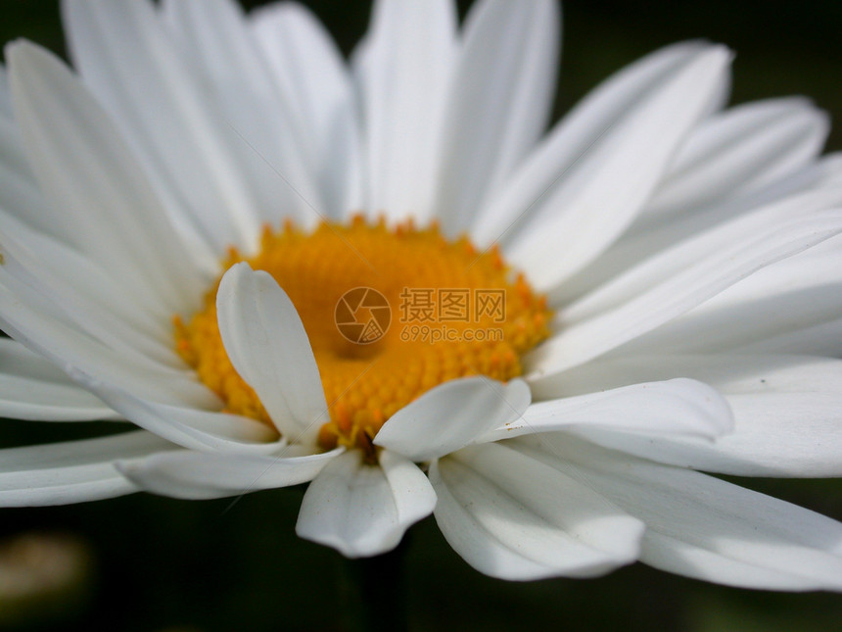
> Measure longest side of the yellow disc floret. [millimetres]
26
> Teleop here, how wide is the curved white petal at pixel 96,181 so I can set the jaws (millimetres)?
7
> In the actual world, the yellow disc floret at pixel 381,320 is how far from the curved white petal at pixel 96,181 (millimetres)?
22
